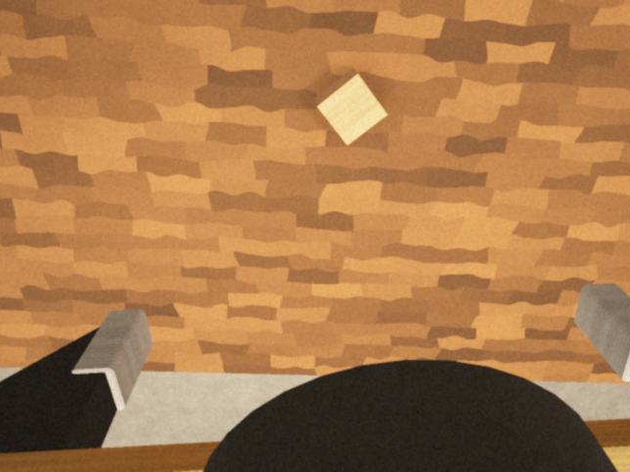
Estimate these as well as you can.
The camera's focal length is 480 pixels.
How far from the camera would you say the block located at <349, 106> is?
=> 35.1 cm
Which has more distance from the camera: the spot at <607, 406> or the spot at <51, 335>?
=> The spot at <607, 406>
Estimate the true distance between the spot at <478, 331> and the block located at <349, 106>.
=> 28.2 cm
